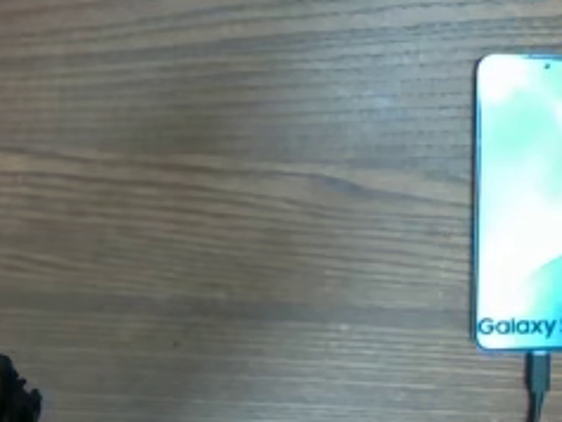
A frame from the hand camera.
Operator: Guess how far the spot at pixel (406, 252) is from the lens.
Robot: 41.1 centimetres
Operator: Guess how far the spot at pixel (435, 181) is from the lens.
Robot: 40.7 centimetres
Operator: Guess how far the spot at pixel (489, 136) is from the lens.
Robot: 39.7 centimetres
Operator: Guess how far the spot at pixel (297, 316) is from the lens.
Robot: 41.6 centimetres
